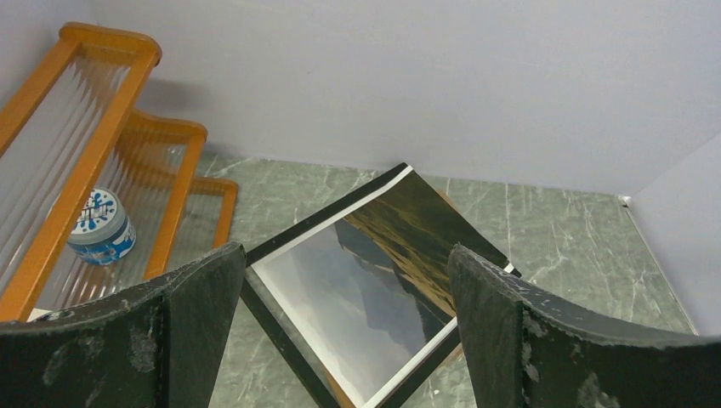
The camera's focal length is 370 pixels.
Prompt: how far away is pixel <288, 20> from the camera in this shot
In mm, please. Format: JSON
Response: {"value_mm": 552}

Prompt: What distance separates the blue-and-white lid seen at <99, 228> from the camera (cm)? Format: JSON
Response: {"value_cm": 38.4}

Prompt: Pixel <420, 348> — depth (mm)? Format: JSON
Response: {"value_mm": 605}

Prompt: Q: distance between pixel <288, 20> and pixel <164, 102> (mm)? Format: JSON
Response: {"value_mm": 282}

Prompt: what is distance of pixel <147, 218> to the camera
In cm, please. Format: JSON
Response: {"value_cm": 60.3}

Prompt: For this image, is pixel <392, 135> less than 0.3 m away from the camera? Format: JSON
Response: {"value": false}

